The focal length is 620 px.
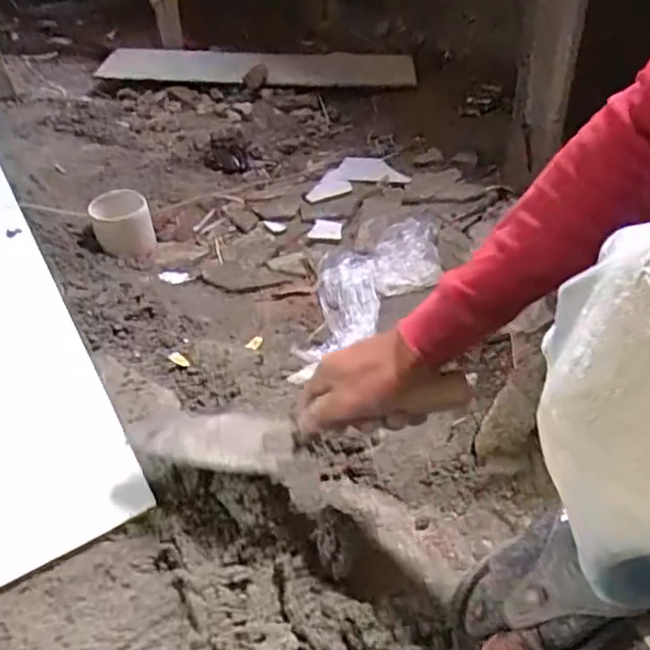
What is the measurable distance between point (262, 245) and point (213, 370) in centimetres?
37.7

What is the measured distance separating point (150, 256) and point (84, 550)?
1.933 feet

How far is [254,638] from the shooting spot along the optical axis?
479mm

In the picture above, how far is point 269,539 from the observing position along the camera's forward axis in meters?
0.547

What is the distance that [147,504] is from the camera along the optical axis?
0.573 meters

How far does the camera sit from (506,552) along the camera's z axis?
537 mm

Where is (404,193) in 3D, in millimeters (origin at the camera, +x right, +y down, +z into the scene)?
(145, -239, 1134)

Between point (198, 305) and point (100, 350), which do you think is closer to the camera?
point (100, 350)

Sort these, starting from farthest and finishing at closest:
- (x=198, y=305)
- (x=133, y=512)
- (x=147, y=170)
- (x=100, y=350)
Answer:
(x=147, y=170), (x=198, y=305), (x=100, y=350), (x=133, y=512)

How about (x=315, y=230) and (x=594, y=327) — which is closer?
(x=594, y=327)

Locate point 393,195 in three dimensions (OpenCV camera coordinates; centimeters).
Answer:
(12.5, -23.6, 114.0)

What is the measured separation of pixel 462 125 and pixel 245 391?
3.117 feet

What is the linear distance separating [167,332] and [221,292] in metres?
0.191

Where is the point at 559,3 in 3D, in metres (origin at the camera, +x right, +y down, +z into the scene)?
(0.334, -0.459, 0.890)

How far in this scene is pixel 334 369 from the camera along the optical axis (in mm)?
532

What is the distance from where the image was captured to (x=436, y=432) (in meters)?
0.668

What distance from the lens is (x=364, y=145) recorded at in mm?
1375

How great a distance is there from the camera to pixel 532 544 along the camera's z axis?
1.743 feet

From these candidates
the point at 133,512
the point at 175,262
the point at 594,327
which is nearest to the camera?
the point at 594,327

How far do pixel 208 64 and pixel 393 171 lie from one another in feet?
2.492

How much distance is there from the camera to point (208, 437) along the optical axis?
56.1 centimetres

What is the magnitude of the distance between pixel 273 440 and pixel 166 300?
1.299ft

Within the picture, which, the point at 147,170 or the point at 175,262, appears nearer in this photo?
the point at 175,262
